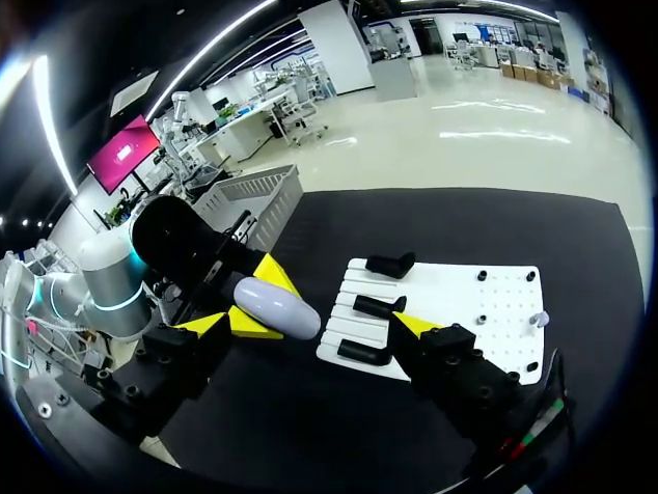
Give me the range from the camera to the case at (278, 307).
11 cm
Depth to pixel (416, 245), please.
32 cm
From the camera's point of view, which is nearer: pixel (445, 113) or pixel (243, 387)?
pixel (243, 387)
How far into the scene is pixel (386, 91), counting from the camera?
296 cm
